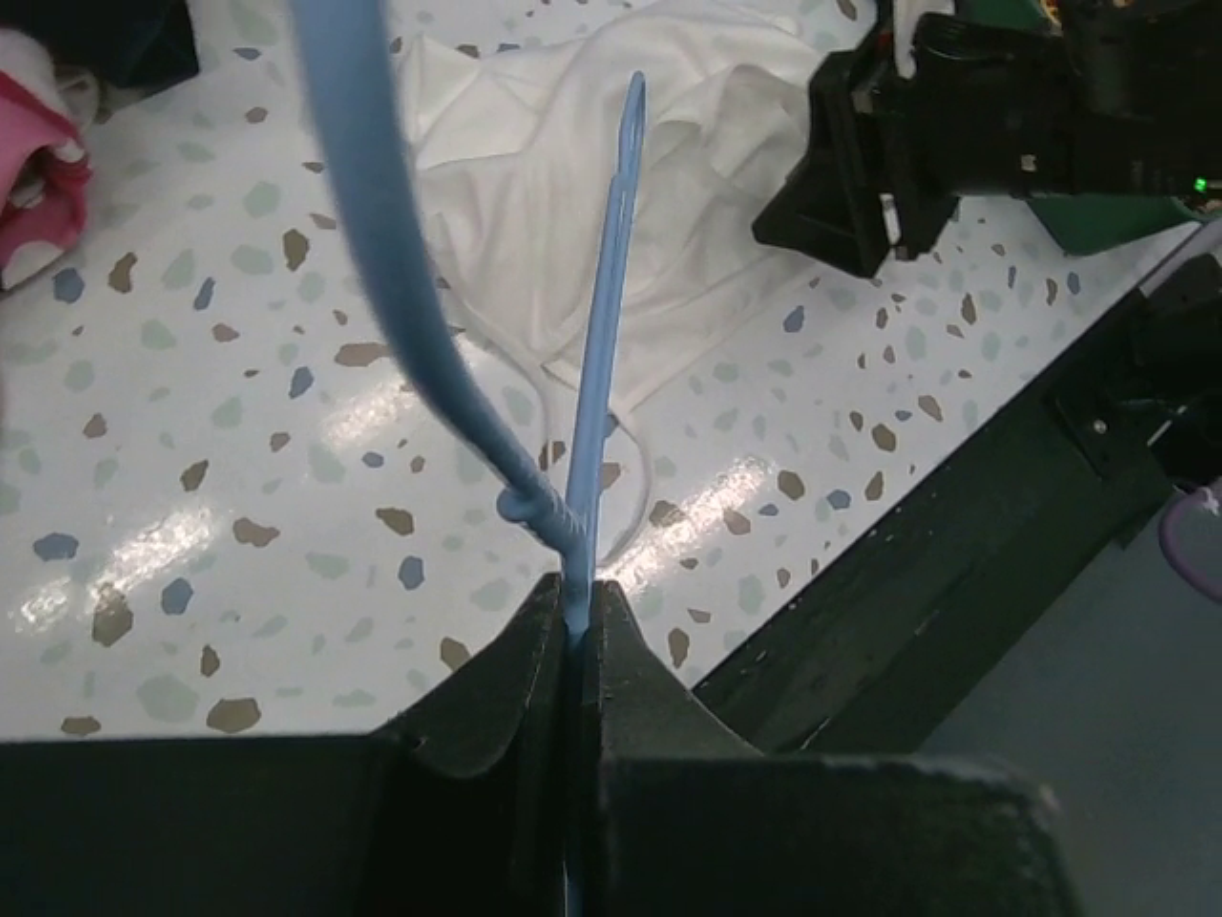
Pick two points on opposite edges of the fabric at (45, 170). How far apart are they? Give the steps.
Physical size ≈ 8.2 cm
Edges: (45, 52), (45, 266)
Apparent size = 266 - 52 = 214 px
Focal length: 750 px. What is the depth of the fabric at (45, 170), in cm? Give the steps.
Depth = focal length · physical size / apparent size = 750 · 8.2 / 214 = 28.7 cm
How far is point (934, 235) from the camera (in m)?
0.333
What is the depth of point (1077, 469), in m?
0.483
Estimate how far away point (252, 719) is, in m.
0.328
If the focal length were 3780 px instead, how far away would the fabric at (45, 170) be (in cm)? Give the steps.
Depth = focal length · physical size / apparent size = 3780 · 8.2 / 214 = 144.8 cm
